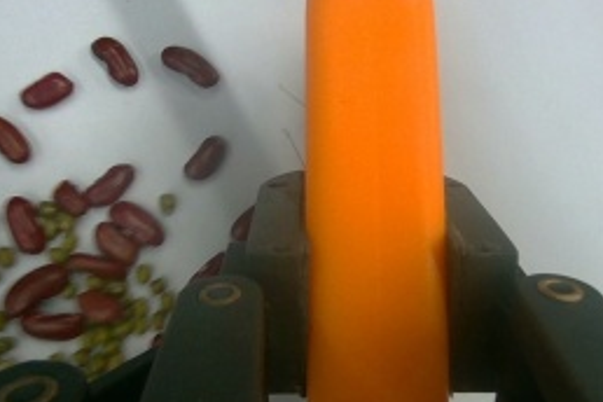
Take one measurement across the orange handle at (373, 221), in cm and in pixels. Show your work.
Real span ~ 1.8 cm
Opposite edges: (307, 222), (442, 221)
Span in the image = sqrt((442 - 307)**2 + (222 - 221)**2) = 135 px
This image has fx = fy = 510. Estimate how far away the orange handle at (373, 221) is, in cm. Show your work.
Distance from the camera = focal length * real span / span in the image = 510 * 1.8 / 135 = 6.8 cm
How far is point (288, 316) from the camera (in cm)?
6.6
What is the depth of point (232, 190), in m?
0.15
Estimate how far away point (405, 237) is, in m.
0.07
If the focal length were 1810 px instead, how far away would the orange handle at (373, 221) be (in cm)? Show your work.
Distance from the camera = focal length * real span / span in the image = 1810 * 1.8 / 135 = 24.1 cm
